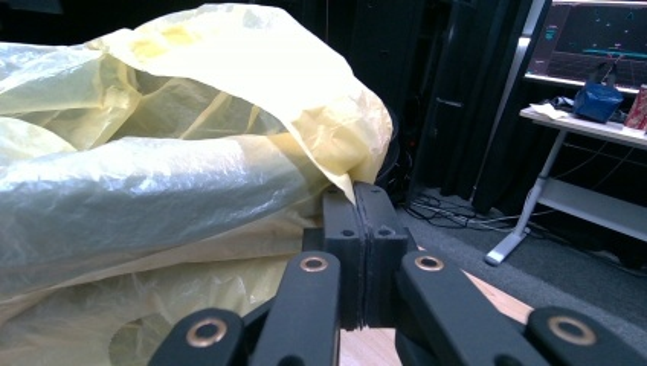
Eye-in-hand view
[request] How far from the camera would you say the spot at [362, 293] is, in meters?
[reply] Roughly 0.082 m from the viewpoint.
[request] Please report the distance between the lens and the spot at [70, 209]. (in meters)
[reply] 0.087 m.
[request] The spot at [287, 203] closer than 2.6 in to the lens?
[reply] no
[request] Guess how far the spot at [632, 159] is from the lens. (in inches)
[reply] Around 62.2 in.
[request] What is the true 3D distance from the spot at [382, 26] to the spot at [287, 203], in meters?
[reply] The distance is about 1.594 m.
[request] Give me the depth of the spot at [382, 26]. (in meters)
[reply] It's about 1.507 m away.
